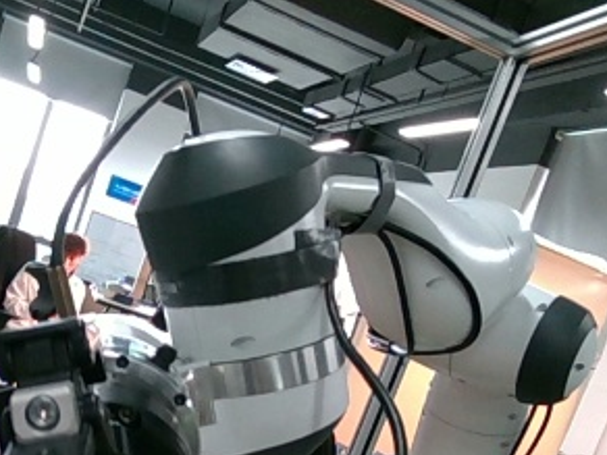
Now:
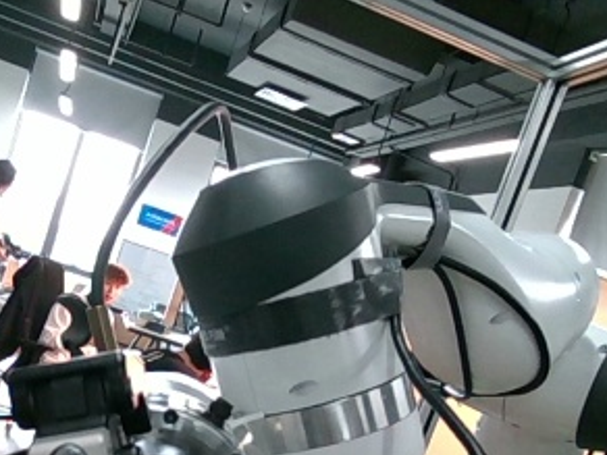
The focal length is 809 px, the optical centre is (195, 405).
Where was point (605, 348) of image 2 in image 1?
[543, 307]
